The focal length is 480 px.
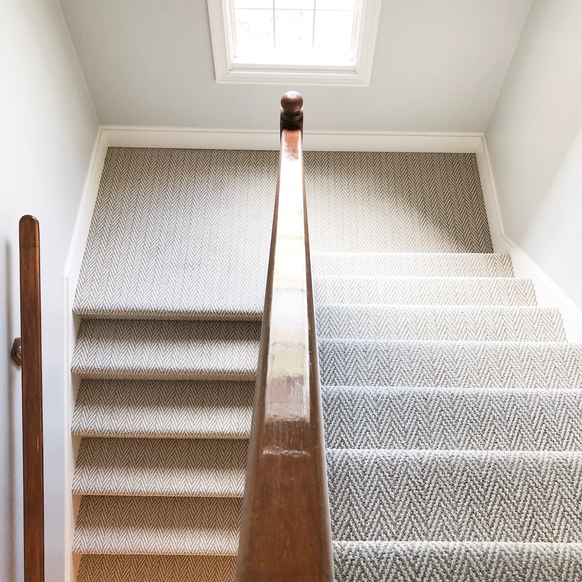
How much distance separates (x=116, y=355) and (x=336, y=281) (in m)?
1.09

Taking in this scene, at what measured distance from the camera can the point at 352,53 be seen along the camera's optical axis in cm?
269

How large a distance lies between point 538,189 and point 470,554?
1.86 metres

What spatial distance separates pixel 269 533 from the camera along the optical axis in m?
0.46

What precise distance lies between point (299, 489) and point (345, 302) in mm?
1641

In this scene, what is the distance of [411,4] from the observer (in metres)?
2.45

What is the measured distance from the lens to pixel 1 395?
68.2 inches

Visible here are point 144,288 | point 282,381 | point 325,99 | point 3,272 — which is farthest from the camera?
point 325,99

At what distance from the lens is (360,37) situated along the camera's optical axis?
8.45 feet

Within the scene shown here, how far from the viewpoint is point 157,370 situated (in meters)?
2.21

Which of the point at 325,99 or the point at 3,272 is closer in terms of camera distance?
the point at 3,272

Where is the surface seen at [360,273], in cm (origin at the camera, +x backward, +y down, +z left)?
(-244, -9, -35)

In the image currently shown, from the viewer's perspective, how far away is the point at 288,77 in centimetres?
269

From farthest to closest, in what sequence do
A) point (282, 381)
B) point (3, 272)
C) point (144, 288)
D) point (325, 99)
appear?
point (325, 99)
point (144, 288)
point (3, 272)
point (282, 381)

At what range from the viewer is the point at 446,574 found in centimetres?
92

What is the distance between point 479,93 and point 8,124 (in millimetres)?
2408

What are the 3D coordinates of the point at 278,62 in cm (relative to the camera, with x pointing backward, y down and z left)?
(-268, -127, 7)

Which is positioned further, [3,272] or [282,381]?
[3,272]

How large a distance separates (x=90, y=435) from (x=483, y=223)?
2405 mm

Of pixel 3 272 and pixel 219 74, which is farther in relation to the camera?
pixel 219 74

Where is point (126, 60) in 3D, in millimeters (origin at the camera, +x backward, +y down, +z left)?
(-2596, -1245, 889)

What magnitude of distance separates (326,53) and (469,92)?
0.85 m

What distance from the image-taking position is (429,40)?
2.57 meters
